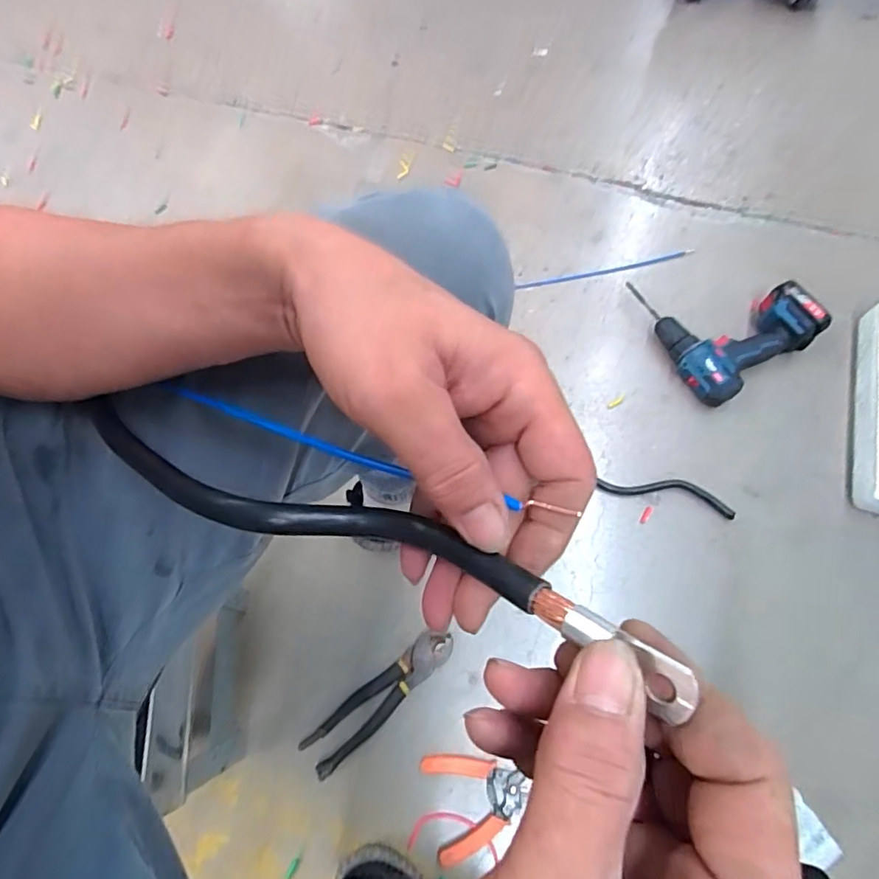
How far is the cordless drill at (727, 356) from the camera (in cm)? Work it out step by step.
Opposite edges: (653, 322), (831, 322)
True span ≈ 27.6 cm
Span in the image = 831 − 653 = 178 px
Focal length ≈ 550 px
Depth = focal length × true span ÷ span in the image = 550 × 27.6 ÷ 178 = 85.3 cm
